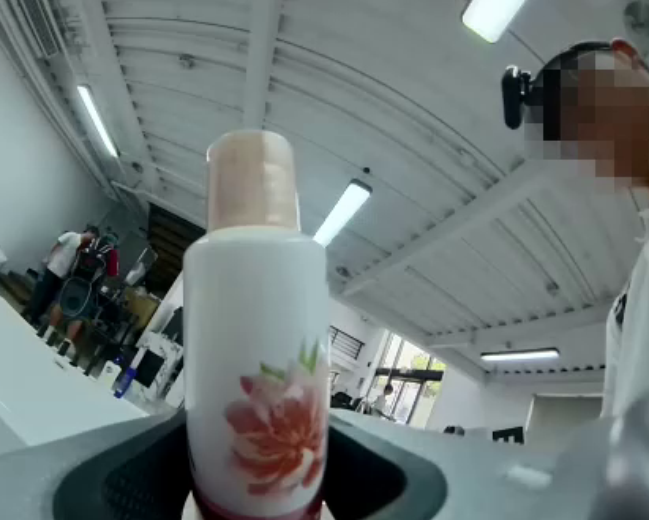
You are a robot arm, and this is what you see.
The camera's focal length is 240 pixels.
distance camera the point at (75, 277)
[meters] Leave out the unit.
1.756
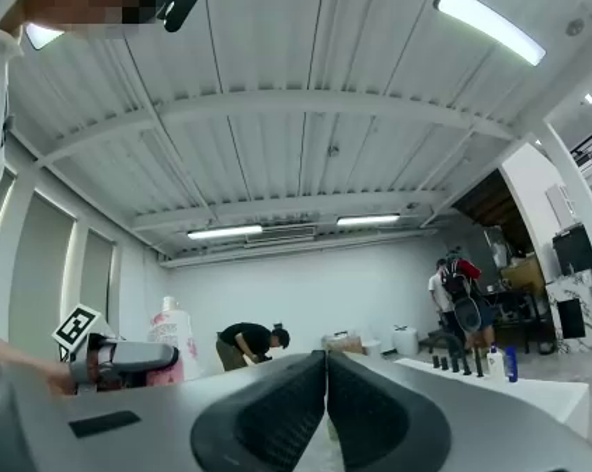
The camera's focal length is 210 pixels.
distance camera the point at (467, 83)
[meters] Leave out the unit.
1.489
